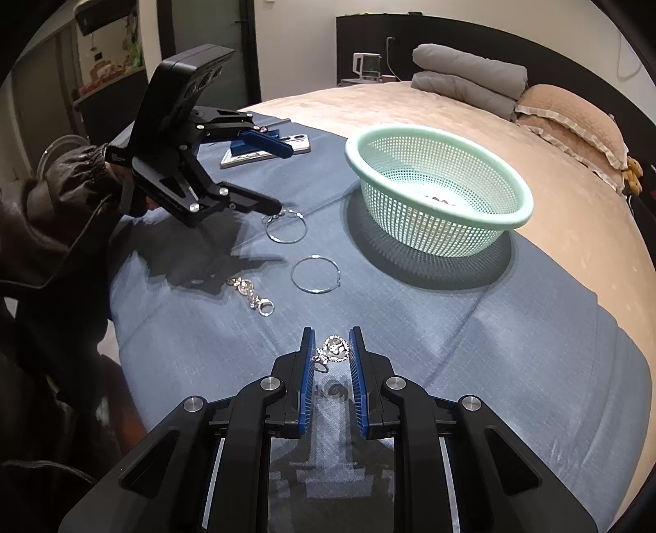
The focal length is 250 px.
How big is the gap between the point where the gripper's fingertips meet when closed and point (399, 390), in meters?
0.060

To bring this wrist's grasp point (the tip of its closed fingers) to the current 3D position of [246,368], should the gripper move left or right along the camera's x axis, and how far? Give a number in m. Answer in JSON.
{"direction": "left", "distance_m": 0.060}

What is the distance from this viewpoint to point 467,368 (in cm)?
16.0

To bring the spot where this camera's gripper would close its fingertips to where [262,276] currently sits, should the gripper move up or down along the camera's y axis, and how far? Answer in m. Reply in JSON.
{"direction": "up", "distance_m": 0.033}

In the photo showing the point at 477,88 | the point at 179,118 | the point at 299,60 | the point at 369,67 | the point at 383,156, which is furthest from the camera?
the point at 299,60

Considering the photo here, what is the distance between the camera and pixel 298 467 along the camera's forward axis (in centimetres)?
12.3

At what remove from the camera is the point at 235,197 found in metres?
0.178

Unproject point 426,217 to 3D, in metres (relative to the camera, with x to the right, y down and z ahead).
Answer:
(0.079, -0.044, 0.188)

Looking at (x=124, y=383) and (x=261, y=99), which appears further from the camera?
(x=261, y=99)

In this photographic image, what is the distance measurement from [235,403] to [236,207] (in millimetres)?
152

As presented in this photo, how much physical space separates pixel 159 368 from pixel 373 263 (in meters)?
0.214

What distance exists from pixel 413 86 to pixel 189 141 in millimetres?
1373

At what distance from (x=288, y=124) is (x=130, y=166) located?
440mm

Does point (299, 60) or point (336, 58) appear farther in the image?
point (336, 58)

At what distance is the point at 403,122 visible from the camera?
0.509 meters

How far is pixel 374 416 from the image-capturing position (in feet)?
0.216

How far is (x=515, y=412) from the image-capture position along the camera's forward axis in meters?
0.130

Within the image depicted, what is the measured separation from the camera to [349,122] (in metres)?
0.494

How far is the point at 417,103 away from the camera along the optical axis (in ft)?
2.347

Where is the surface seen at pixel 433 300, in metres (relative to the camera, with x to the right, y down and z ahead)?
(0.091, 0.024, 0.203)

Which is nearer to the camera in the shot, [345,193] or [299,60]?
[345,193]

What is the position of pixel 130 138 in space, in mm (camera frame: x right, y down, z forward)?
(-146, -100, 125)

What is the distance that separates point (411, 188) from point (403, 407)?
0.300m

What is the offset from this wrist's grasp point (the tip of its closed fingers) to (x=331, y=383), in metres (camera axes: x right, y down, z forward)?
(0.002, 0.038, 0.030)

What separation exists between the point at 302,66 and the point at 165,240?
81.16 inches

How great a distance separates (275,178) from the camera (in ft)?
1.100

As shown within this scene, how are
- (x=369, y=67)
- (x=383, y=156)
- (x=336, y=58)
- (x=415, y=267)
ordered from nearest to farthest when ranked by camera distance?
(x=415, y=267)
(x=383, y=156)
(x=369, y=67)
(x=336, y=58)
